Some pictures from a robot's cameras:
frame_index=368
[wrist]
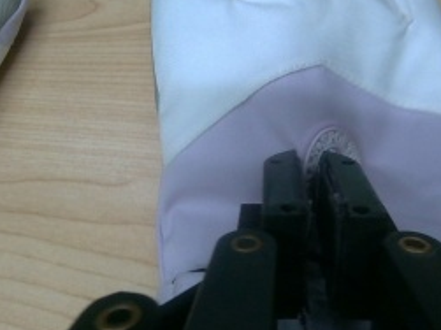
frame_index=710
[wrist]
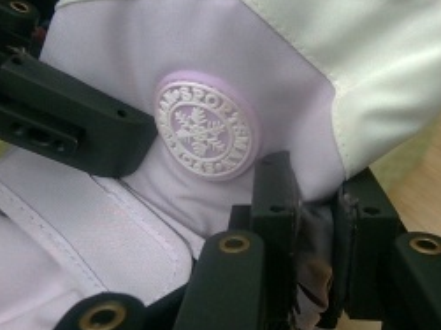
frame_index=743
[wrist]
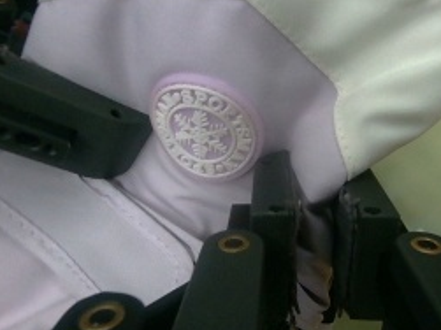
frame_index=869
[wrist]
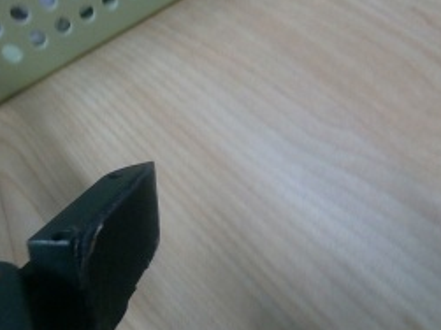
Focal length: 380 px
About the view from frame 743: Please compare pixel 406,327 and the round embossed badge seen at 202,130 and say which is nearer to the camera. It looks like pixel 406,327 is nearer.
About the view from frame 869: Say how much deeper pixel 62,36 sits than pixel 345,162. Just about 6.7cm.
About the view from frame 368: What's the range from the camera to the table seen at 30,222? The depth is 15.6cm.
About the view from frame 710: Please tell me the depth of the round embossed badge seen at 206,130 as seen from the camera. Roughly 8.7cm.
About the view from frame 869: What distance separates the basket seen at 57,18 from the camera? 21.8cm from the camera.
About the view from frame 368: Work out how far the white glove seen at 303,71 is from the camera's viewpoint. Its depth is about 9.3cm.
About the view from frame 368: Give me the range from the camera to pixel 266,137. Close to 9.5cm.
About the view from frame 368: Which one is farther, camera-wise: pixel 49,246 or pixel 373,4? Pixel 49,246, by depth.
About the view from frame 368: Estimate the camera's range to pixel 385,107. Approximately 9.4cm.
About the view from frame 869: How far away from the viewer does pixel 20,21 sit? The depth is 20.8cm.
